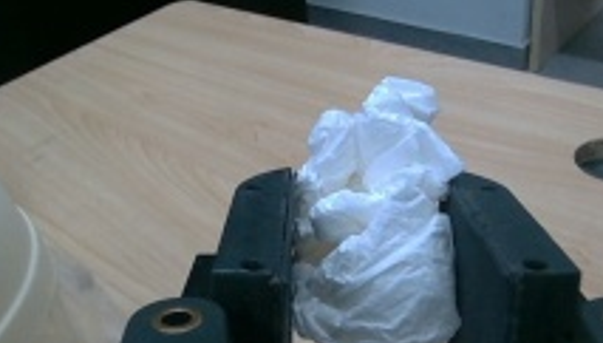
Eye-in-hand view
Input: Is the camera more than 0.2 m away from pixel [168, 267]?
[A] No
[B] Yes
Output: B
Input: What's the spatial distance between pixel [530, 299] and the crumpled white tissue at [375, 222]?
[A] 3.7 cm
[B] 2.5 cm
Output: B
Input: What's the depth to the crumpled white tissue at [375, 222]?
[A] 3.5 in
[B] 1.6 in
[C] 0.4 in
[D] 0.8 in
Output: A
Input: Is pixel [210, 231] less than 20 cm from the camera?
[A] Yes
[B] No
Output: B
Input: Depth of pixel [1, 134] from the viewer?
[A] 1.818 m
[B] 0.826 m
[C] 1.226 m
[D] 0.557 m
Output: D
